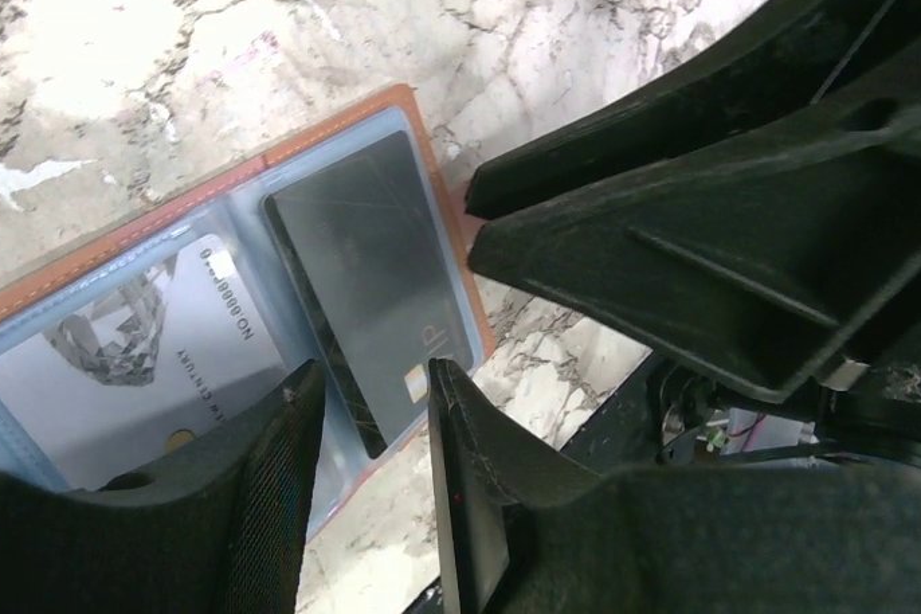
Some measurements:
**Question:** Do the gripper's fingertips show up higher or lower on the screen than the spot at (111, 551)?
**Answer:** Higher.

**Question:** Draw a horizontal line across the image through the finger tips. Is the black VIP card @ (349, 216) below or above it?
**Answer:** Above.

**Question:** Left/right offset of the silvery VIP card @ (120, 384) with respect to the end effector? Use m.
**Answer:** 0.053 m to the left.

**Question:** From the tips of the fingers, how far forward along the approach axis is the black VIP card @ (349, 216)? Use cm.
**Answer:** About 3.9 cm.

